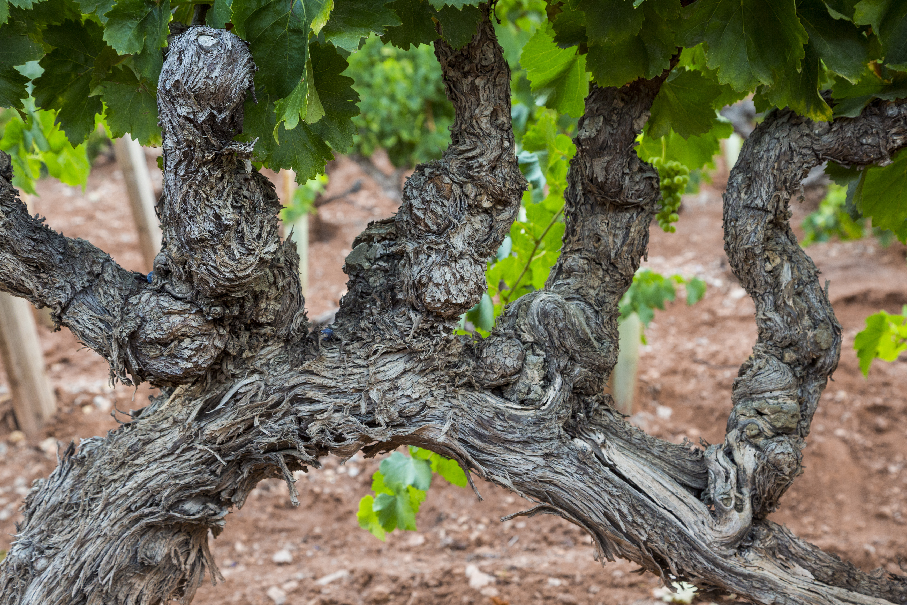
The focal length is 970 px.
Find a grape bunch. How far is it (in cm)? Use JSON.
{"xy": [670, 191], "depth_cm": 119.8}
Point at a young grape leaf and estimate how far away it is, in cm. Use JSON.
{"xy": [305, 135], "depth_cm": 94.3}
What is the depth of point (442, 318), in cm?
103.6
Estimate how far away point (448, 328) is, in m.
1.042
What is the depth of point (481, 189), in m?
1.018
